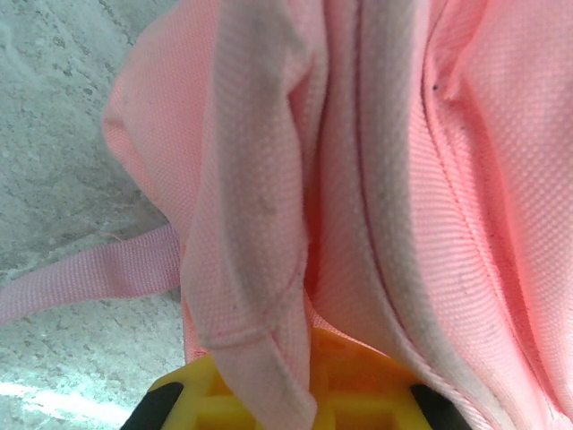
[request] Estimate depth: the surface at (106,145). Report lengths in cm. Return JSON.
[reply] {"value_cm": 13.0}
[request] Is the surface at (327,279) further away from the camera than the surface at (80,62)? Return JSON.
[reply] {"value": false}
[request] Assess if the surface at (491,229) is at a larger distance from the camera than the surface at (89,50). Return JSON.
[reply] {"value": false}
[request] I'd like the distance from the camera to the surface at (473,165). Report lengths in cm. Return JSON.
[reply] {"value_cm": 6.4}
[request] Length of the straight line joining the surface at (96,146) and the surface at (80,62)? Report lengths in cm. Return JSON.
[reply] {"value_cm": 3.0}
